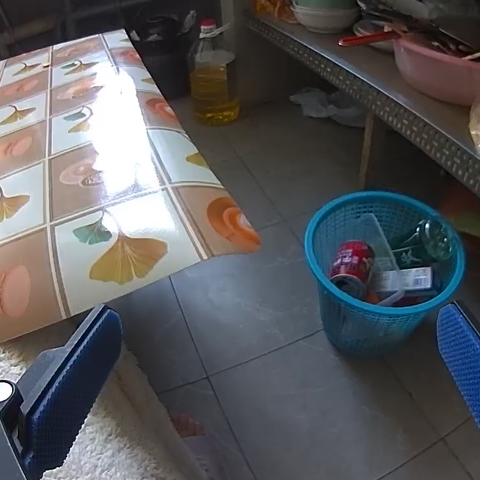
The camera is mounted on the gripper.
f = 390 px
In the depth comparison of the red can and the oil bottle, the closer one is the red can.
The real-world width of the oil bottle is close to 147mm.
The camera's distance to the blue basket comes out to 564mm.
